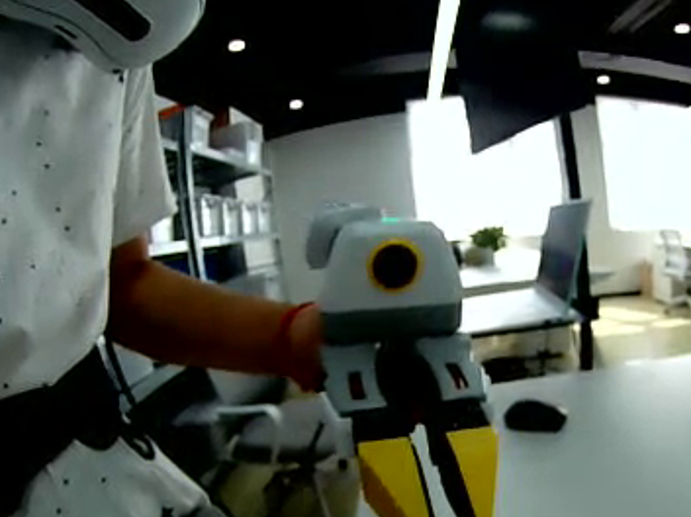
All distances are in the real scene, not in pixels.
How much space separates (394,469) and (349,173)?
14.408 feet

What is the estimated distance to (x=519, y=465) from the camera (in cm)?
45.3

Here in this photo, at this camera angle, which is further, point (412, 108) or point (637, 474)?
point (412, 108)

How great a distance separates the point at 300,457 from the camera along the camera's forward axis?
51.74 inches

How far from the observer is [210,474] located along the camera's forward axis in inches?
69.37

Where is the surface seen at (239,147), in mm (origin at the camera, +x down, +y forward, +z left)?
(-802, 2836, 768)

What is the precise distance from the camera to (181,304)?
0.350m

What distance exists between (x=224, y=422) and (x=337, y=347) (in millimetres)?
1401

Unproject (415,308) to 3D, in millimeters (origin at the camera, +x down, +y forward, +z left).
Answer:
(27, 219, -38)

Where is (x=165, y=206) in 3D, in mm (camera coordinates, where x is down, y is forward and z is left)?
(-58, 379, 176)

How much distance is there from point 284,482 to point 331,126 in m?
3.697

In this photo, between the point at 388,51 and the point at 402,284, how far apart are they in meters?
3.705

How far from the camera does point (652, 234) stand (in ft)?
12.740

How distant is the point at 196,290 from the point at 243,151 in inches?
106.06

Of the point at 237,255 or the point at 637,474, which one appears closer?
the point at 637,474

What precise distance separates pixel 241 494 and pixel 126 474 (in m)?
1.795

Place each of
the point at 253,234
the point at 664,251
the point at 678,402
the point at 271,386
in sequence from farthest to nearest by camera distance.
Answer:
the point at 664,251, the point at 253,234, the point at 271,386, the point at 678,402

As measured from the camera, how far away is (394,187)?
4.352 meters

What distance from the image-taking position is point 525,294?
1011 millimetres

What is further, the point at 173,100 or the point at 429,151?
the point at 429,151

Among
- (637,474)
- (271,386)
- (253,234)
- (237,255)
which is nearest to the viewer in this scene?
(637,474)

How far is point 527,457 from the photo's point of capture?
468 mm

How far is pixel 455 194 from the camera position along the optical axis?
4239 millimetres
